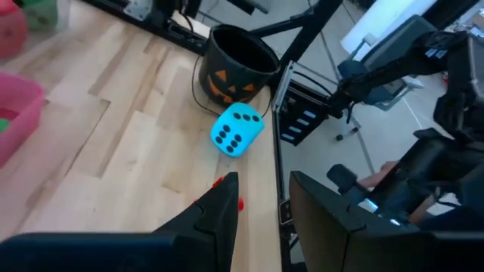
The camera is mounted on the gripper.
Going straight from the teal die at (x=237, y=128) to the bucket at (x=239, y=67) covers one hundred twenty-five millimetres.
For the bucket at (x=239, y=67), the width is one hundred fifty-four millimetres.
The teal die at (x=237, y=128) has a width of one hundred seven millimetres.
